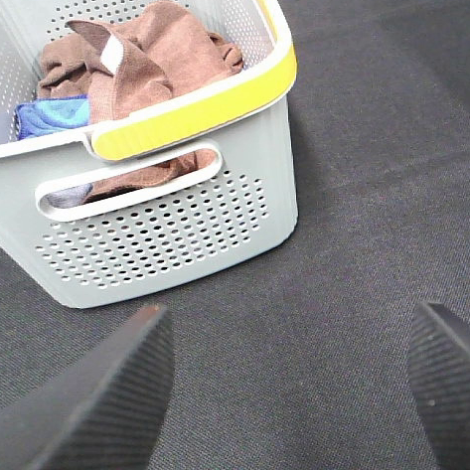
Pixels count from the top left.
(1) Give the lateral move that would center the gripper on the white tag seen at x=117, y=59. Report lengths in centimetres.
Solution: 16.2 centimetres to the left
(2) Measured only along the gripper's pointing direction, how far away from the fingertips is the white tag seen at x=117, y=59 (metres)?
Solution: 0.403 metres
